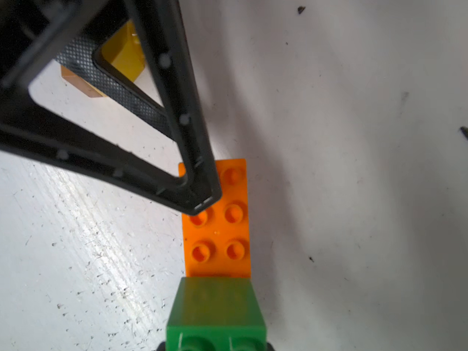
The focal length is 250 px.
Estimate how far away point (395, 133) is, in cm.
17.1
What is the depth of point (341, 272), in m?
0.18
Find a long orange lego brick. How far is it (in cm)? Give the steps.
Location: (217, 239)
Opposite edges: (181, 221), (248, 218)
Apparent size = sqrt((248 - 181)^2 + (221 - 218)^2) = 67 px
Physical size: about 2.8 cm
Depth = focal length * physical size / apparent size = 250 * 2.8 / 67 = 10.4 cm
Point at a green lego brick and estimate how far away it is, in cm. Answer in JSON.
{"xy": [215, 339], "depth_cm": 7.1}
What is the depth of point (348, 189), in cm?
17.4
